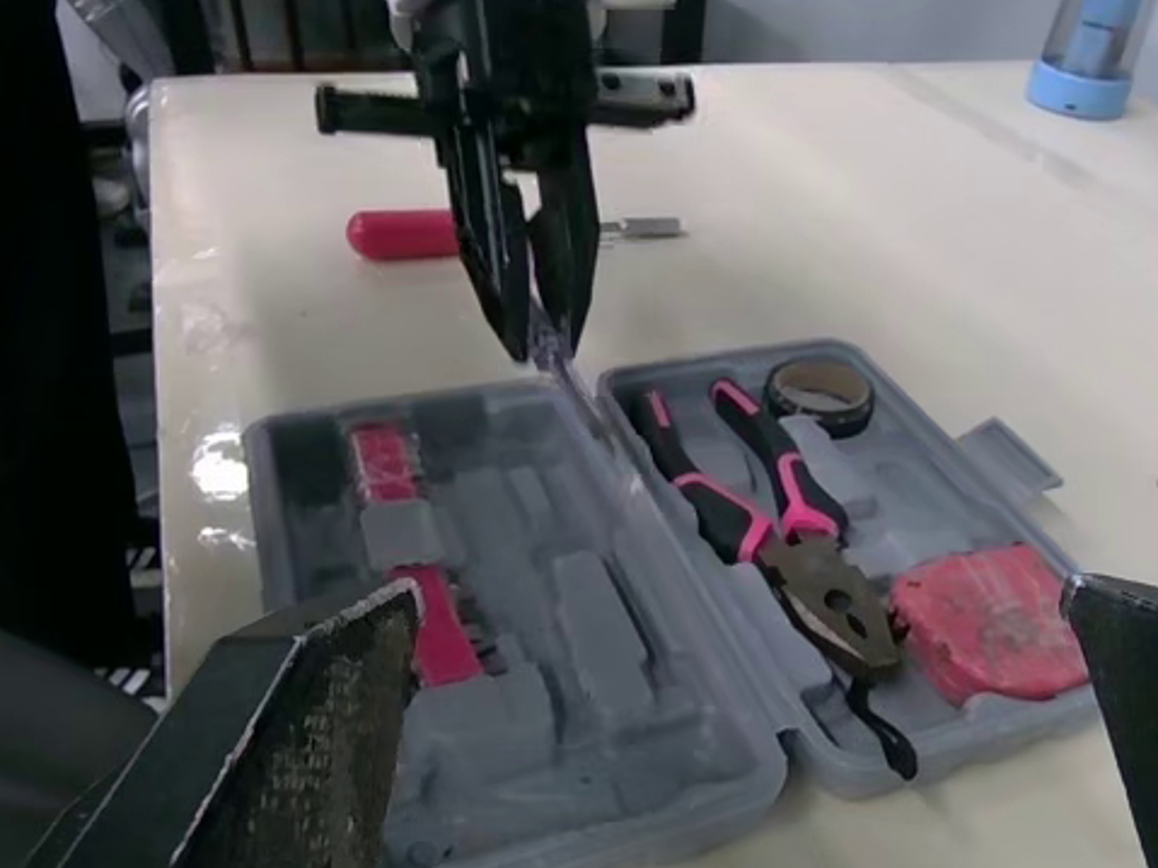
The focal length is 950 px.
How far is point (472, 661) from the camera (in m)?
0.256
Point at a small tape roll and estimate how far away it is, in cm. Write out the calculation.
Pixel: (828, 392)
Opposite edges: (772, 374), (872, 411)
Apparent span = √((872 - 772)² + (411 - 374)²) = 107 px
Actual span ≈ 4.3 cm
Depth = focal length · actual span / apparent span = 950 · 4.3 / 107 = 38.2 cm
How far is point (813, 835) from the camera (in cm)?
24.5
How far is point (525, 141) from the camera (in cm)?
28.5
